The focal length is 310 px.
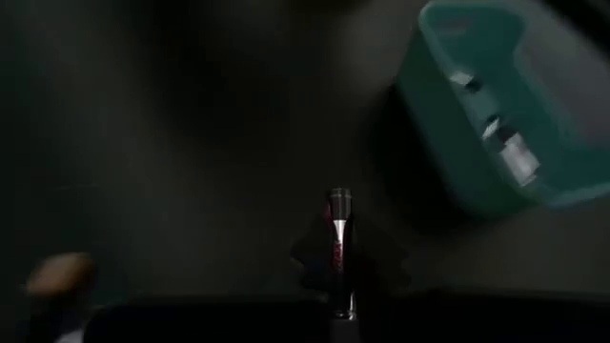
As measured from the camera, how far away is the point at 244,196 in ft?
0.633

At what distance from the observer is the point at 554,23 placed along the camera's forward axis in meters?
0.365

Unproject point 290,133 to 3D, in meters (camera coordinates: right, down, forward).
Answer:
(-0.012, -0.028, 0.220)

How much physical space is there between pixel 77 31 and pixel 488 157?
28.5 cm

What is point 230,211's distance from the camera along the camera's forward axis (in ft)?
0.614

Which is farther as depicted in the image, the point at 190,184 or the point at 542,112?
the point at 542,112

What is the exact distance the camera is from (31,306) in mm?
140

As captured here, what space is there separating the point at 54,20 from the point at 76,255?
0.175 m

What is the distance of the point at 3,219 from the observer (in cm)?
16.0

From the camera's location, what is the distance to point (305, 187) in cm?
20.4

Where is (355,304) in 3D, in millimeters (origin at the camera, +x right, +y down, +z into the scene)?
(14, 38, 90)

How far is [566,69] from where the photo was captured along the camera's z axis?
32.8 cm

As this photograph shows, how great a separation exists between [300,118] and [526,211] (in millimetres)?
184

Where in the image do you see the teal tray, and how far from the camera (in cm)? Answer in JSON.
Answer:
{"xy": [519, 123], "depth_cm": 24.9}

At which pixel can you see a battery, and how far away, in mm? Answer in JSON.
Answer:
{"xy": [337, 238], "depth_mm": 86}

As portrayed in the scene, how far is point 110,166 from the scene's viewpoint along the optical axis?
184 millimetres

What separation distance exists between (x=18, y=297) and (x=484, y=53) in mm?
353

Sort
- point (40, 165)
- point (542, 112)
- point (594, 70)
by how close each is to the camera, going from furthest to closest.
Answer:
1. point (594, 70)
2. point (542, 112)
3. point (40, 165)
